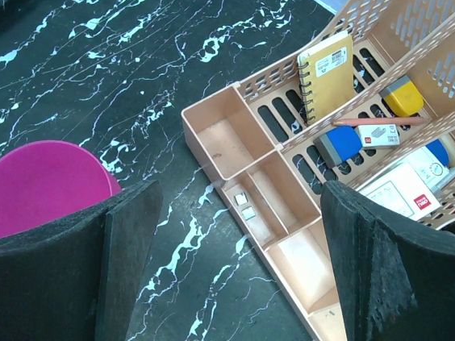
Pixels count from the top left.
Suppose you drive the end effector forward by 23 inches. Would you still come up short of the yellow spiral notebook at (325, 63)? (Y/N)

N

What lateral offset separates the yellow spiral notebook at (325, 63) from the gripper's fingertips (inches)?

3.7 inches to the right

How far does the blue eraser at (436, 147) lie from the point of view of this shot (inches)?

16.4 inches

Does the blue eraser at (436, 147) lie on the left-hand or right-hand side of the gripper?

right

